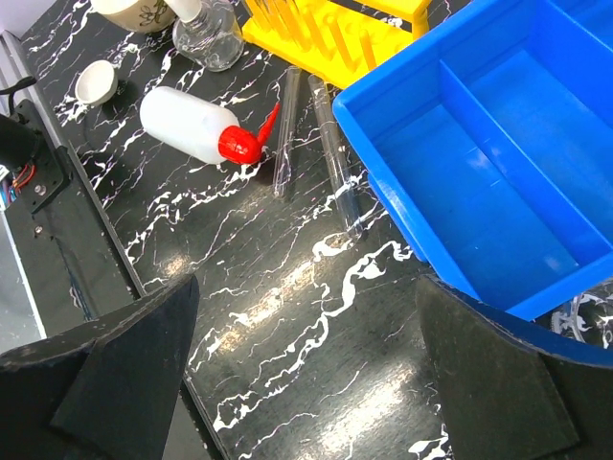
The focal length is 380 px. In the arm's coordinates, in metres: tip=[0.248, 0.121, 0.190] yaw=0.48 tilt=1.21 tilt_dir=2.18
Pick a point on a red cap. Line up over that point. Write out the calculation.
Red cap: pixel (239, 146)
Spot straight below the gripper: (377, 321)
Offset right in the picture ≈ -0.115 m
Offset up in the picture ≈ 0.165 m
Picture right, in the arm's axes = (cos(yaw), sin(yaw)) = (cos(0.48), sin(0.48)) = (0.887, 0.462)
Picture up, in the arm's axes = (-sin(yaw), cos(yaw)) = (-0.462, 0.887)
Move = offset right × picture right + offset up × picture up = -0.115 × (0.887, 0.462) + 0.165 × (-0.462, 0.887) = (-0.178, 0.093) m
Goal = tip + move = (0.248, 0.121) + (-0.178, 0.093) = (0.070, 0.214) m
Length of the move = √((-0.178)² + 0.093²) = 0.201 m
Lined up before moving (within 0.02 m)? 0.201 ≥ 0.02, so no
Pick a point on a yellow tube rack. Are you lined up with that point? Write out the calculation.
Yellow tube rack: pixel (341, 61)
Spot straight below the gripper: (377, 321)
Offset right in the picture ≈ -0.017 m
Offset up in the picture ≈ 0.255 m
Picture right, in the arm's axes = (cos(yaw), sin(yaw)) = (cos(0.48), sin(0.48)) = (0.887, 0.462)
Picture up, in the arm's axes = (-sin(yaw), cos(yaw)) = (-0.462, 0.887)
Move = offset right × picture right + offset up × picture up = -0.017 × (0.887, 0.462) + 0.255 × (-0.462, 0.887) = (-0.133, 0.218) m
Goal = tip + move = (0.248, 0.121) + (-0.133, 0.218) = (0.115, 0.339) m
Length of the move = √((-0.133)² + 0.218²) = 0.255 m
Lined up (within 0.02 m)? 0.255 ≥ 0.02, so no
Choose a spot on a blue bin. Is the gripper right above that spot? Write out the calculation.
Blue bin: pixel (480, 131)
Spot straight below the gripper: (377, 321)
Offset right in the picture ≈ 0.095 m
Offset up in the picture ≈ 0.139 m
Picture right, in the arm's axes = (cos(yaw), sin(yaw)) = (cos(0.48), sin(0.48)) = (0.887, 0.462)
Picture up, in the arm's axes = (-sin(yaw), cos(yaw)) = (-0.462, 0.887)
Move = offset right × picture right + offset up × picture up = 0.095 × (0.887, 0.462) + 0.139 × (-0.462, 0.887) = (0.020, 0.167) m
Goal = tip + move = (0.248, 0.121) + (0.020, 0.167) = (0.268, 0.288) m
Length of the move = √(0.020² + 0.167²) = 0.168 m
Lined up (within 0.02 m)? 0.168 ≥ 0.02, so no
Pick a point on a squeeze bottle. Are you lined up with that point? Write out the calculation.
Squeeze bottle: pixel (196, 126)
Spot straight below the gripper: (377, 321)
Offset right in the picture ≈ -0.159 m
Offset up in the picture ≈ 0.190 m
Picture right, in the arm's axes = (cos(yaw), sin(yaw)) = (cos(0.48), sin(0.48)) = (0.887, 0.462)
Picture up, in the arm's axes = (-sin(yaw), cos(yaw)) = (-0.462, 0.887)
Move = offset right × picture right + offset up × picture up = -0.159 × (0.887, 0.462) + 0.190 × (-0.462, 0.887) = (-0.229, 0.095) m
Goal = tip + move = (0.248, 0.121) + (-0.229, 0.095) = (0.019, 0.216) m
Length of the move = √((-0.229)² + 0.095²) = 0.248 m
Lined up (within 0.02 m)? 0.248 ≥ 0.02, so no
